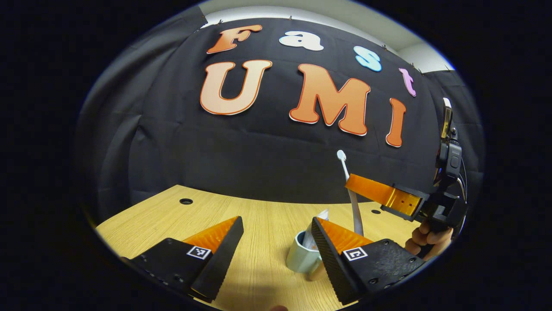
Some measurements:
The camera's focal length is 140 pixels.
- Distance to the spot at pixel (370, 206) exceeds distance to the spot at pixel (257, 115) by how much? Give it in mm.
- 85 millimetres.
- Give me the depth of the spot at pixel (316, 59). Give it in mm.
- 494 millimetres.
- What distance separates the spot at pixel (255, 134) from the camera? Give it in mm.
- 551 millimetres.
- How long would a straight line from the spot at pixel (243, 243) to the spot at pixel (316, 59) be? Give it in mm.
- 885 millimetres.
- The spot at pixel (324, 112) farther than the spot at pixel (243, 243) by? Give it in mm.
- 241 millimetres.
